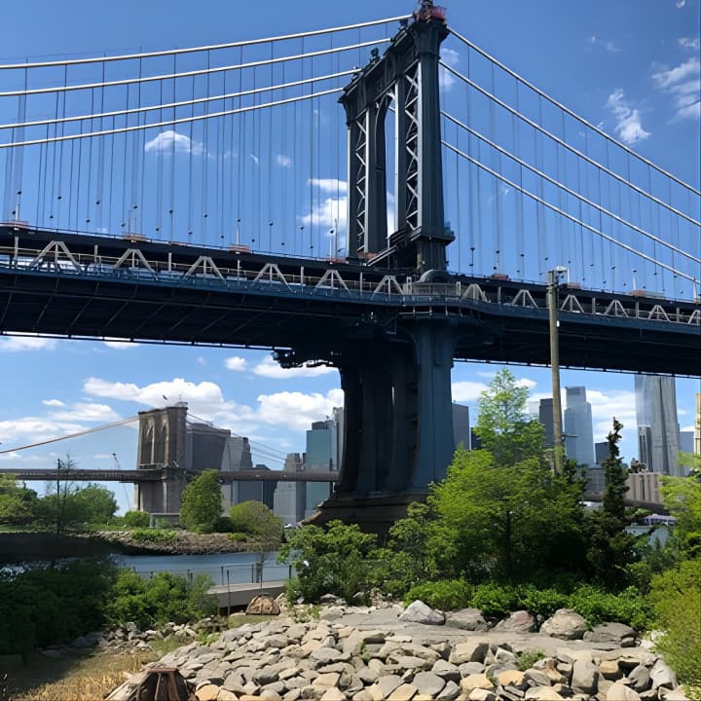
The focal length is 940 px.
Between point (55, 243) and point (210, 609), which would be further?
point (55, 243)

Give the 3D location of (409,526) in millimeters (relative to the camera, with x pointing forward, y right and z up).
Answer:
(38531, 2405, -7175)

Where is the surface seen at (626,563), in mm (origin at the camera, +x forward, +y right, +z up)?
(27609, 8075, -6223)

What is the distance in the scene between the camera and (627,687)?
19.9 meters

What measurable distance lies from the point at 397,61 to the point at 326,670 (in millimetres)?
61055

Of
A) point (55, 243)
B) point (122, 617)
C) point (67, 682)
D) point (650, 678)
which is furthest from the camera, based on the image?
point (55, 243)

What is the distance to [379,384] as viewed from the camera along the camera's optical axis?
73812 millimetres

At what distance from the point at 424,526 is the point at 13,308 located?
122 feet

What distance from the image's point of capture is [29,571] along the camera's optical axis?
131 ft

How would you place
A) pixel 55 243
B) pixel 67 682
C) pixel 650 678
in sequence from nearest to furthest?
pixel 650 678
pixel 67 682
pixel 55 243

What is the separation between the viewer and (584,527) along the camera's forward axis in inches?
1164

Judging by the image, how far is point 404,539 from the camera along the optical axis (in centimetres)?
3838

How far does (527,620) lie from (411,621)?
129 inches

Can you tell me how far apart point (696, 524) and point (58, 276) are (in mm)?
42292

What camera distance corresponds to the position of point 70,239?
60.2 meters

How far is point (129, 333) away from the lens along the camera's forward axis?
7006cm

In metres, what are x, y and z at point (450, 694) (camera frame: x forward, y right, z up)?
(20.08, 2.12, -7.32)

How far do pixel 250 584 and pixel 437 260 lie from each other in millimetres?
32530

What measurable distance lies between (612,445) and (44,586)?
2214cm

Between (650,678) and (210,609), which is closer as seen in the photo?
(650,678)

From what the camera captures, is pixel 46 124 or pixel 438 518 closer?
pixel 438 518

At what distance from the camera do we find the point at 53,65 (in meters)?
66.2

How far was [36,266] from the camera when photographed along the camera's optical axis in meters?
57.3
